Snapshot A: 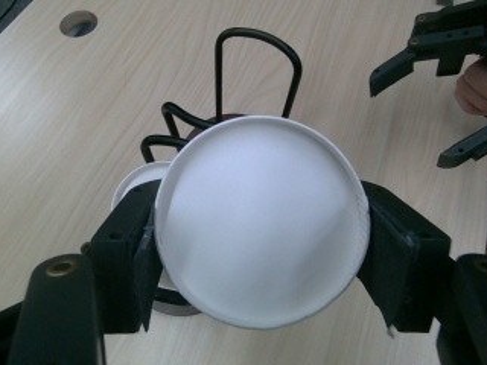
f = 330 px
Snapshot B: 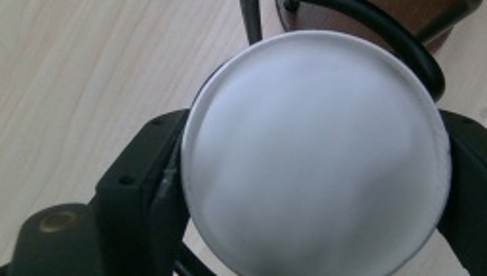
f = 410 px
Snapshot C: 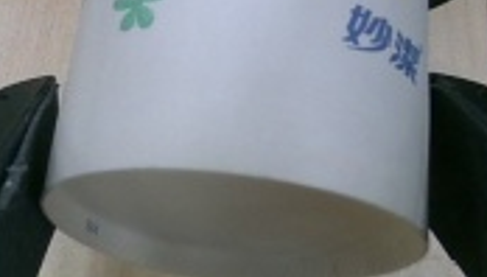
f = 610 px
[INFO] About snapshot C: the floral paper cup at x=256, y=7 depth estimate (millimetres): 64
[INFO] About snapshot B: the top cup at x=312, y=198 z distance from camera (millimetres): 83
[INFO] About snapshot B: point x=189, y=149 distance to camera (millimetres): 86
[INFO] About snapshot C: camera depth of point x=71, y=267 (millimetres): 150
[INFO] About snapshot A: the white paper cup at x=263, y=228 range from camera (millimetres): 85
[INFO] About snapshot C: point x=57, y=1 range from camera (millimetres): 164
